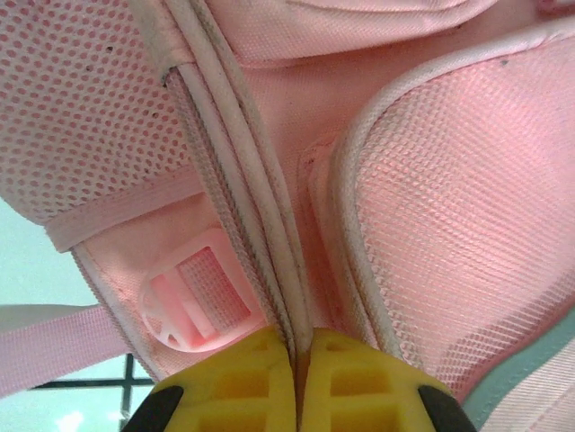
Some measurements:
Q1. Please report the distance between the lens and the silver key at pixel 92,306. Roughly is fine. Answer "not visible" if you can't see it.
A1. not visible

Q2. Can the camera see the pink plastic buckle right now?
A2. yep

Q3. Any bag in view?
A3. yep

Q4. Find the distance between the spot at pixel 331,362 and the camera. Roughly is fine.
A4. about 7 centimetres

